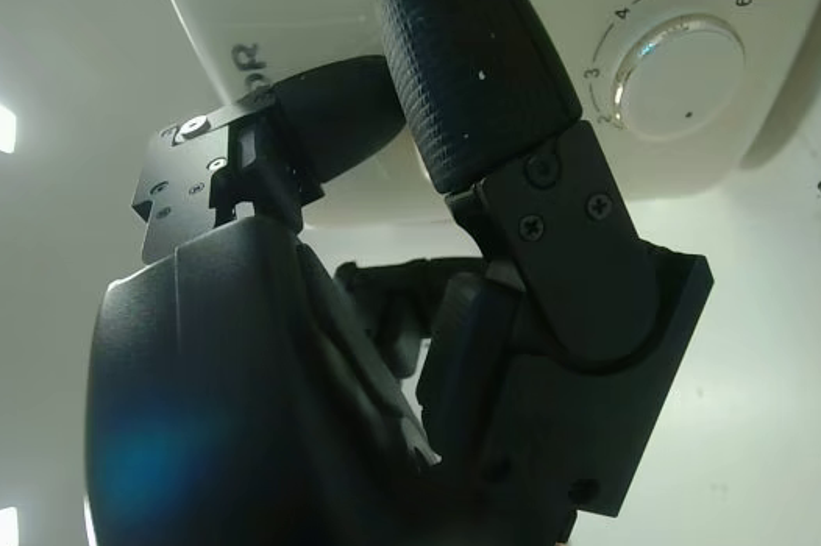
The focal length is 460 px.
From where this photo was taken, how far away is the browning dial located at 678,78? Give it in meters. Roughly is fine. 0.11 m, roughly.
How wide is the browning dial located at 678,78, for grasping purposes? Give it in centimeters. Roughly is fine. Around 3 cm, I'd say.
